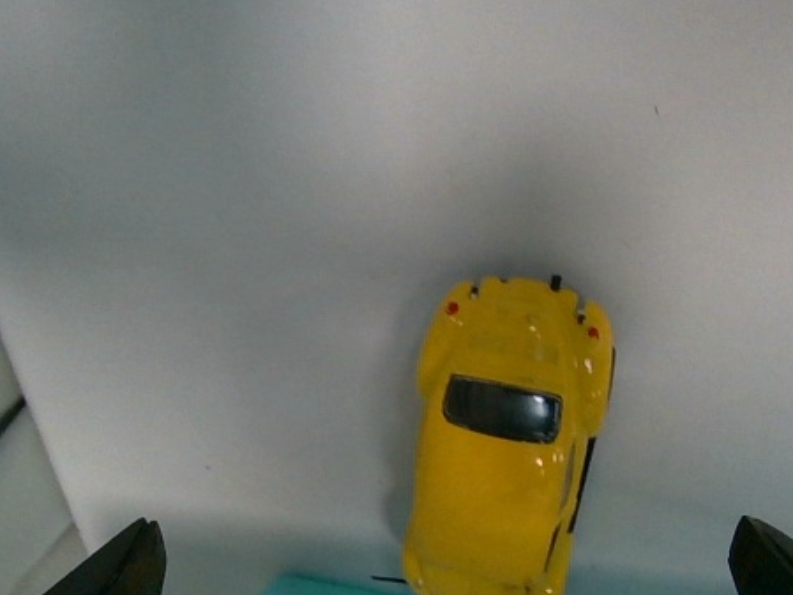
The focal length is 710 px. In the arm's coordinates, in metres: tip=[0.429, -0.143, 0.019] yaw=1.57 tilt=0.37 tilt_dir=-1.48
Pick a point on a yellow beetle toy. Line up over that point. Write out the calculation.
Yellow beetle toy: pixel (513, 447)
Spot straight below the gripper: (519, 329)
Offset right in the image ≈ 0.004 m
Offset up in the image ≈ -0.022 m
Image right, in the arm's axes = (cos(yaw), sin(yaw)) = (cos(1.57), sin(1.57)) = (0.001, 1.000)
Image up, in the arm's axes = (-sin(yaw), cos(yaw)) = (-1.000, 0.001)
Move = offset right × image right + offset up × image up = 0.004 × (0.001, 1.000) + (-0.022) × (-1.000, 0.001) = (0.022, 0.004) m
New position = tip + move = (0.429, -0.143) + (0.022, 0.004) = (0.451, -0.139) m
Distance to move = √(0.022² + 0.004²) = 0.022 m
Lined up before moving (within 0.02 m)? 0.022 ≥ 0.02, so no
